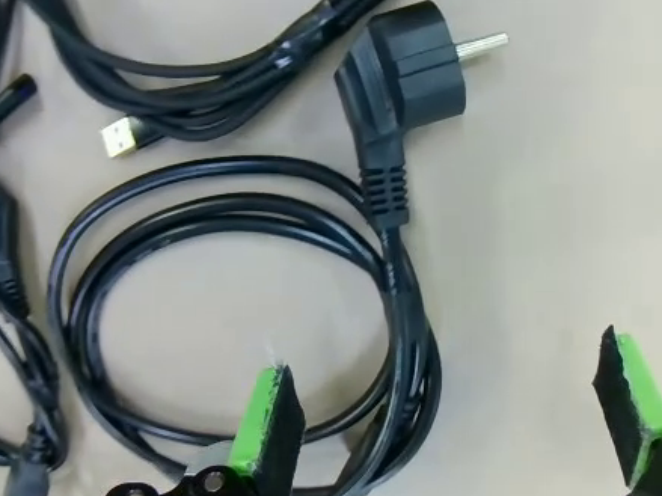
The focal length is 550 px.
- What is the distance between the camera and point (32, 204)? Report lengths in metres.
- Approximately 0.214 m
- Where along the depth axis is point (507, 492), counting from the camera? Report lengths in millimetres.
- Approximately 238 mm
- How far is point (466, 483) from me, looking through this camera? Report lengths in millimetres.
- Approximately 237 mm
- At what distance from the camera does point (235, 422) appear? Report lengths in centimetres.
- Approximately 23.9 cm
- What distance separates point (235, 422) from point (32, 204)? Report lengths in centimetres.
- Approximately 13.3 cm
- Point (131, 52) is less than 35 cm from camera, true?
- Yep
